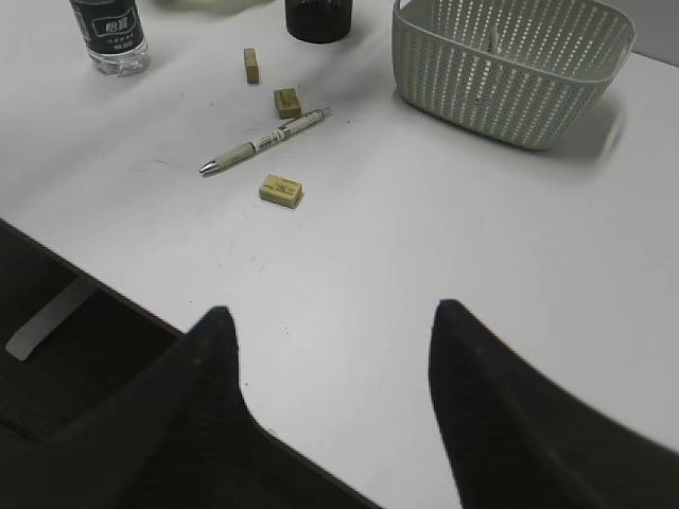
Which way is the basket @ column 510, row 69, left or right of the gripper jaws? Answer in a sentence. Answer: The basket @ column 510, row 69 is positioned to the gripper's right.
In the wrist cam, what up/down offset separates the end effector's pointing axis from the basket @ column 510, row 69? Answer in a sentence. Answer: In tool coordinates, the vertical delta from the gripper's pointing axis to the basket @ column 510, row 69 is 0.7in up.
What forward distance along the tool axis separates the fingertips from the basket @ column 510, row 69? Answer in a sentence. Answer: Projected onto the approach axis, the distance from the fingertips to the basket @ column 510, row 69 comes to 13.8in.
Is the pen @ column 248, row 148 still farther away than 30in along the line the tool tip is pointing? (yes/no) Answer: No
Sideways, where's the pen @ column 248, row 148 compared to the fingertips? Answer in a sentence. Answer: The TCP must translate sideways to align with the pen @ column 248, row 148, by 2.9in to the left.
